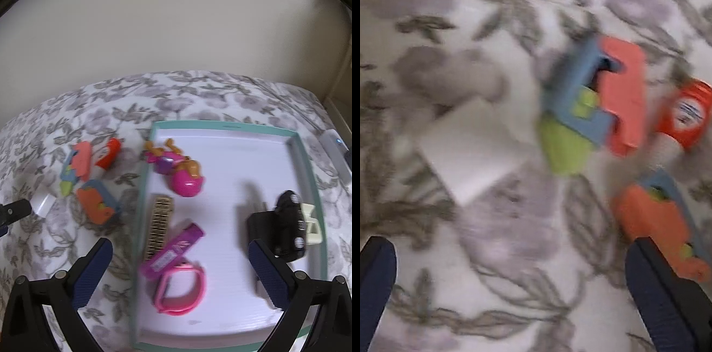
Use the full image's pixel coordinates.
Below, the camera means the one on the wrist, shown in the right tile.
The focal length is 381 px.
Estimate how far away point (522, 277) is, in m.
0.19
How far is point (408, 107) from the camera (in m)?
0.21
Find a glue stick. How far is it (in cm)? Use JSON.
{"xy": [685, 111], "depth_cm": 21.9}
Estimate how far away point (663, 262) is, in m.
0.10
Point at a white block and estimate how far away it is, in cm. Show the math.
Pixel: (472, 151)
Opposite edges: (450, 112), (498, 182)
Span in pixels = √((498 − 450)² + (182 − 112)²) = 85 px
Physical span ≈ 4.2 cm
Distance from the camera = focal length × physical span / span in pixels = 381 × 4.2 / 85 = 18.8 cm
